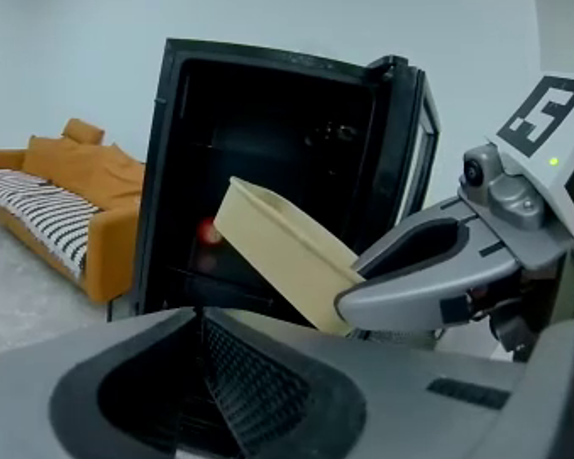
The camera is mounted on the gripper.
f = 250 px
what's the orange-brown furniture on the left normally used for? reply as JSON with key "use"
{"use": "sitting or lounging"}
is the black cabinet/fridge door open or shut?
The door is open.
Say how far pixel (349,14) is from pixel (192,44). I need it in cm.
About 110.9 cm
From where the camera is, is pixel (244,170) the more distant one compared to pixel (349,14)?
No
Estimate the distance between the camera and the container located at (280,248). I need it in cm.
About 18.8 cm
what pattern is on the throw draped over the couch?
black and white stripes
